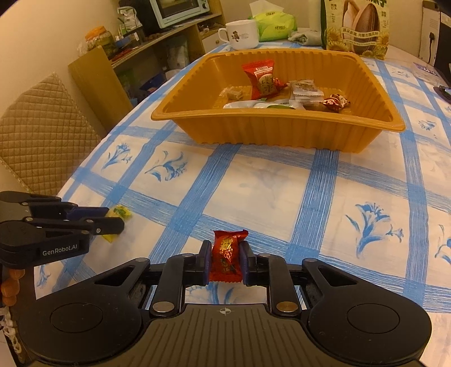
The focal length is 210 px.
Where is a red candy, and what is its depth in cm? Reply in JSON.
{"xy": [227, 255], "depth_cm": 12.8}
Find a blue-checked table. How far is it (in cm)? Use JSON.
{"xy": [268, 192], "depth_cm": 20.9}
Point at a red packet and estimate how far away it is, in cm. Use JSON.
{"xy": [263, 79], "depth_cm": 26.9}
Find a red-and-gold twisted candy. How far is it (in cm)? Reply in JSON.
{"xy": [335, 102], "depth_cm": 24.7}
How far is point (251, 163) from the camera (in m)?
0.236
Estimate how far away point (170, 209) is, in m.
0.224
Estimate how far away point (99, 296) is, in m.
0.055
